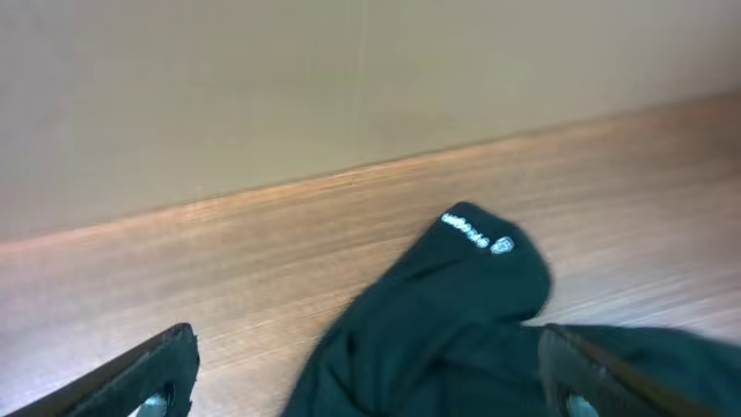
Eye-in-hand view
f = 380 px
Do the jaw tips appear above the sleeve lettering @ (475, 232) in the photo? No.
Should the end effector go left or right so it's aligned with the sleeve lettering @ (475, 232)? I'd say right.
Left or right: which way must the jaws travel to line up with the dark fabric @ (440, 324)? Easy: right.
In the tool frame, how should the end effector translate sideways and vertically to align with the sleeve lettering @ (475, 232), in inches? Move the gripper 4.0 in right and 4.3 in down.
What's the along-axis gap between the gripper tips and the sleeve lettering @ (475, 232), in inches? Something like 9.8 in.
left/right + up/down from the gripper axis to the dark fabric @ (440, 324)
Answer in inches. To line the gripper up with the dark fabric @ (440, 324) in its own frame, it should move 2.2 in right and 5.6 in down.
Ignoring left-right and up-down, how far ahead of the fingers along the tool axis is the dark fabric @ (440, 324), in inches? I'd say 6.3 in.
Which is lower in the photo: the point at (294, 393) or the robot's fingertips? In the photo, the point at (294, 393) appears lower than the robot's fingertips.
